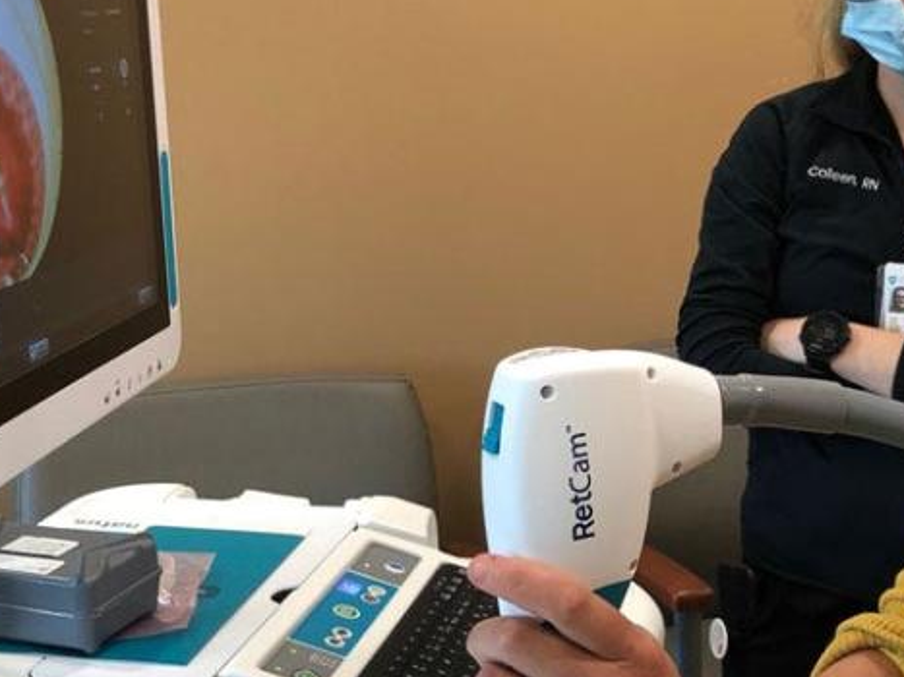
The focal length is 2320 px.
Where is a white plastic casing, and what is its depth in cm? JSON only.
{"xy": [589, 455], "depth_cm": 100.7}
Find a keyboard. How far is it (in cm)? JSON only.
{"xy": [428, 658], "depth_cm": 124.1}
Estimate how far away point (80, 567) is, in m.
1.18
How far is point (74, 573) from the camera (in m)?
1.17
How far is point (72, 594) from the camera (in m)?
1.17
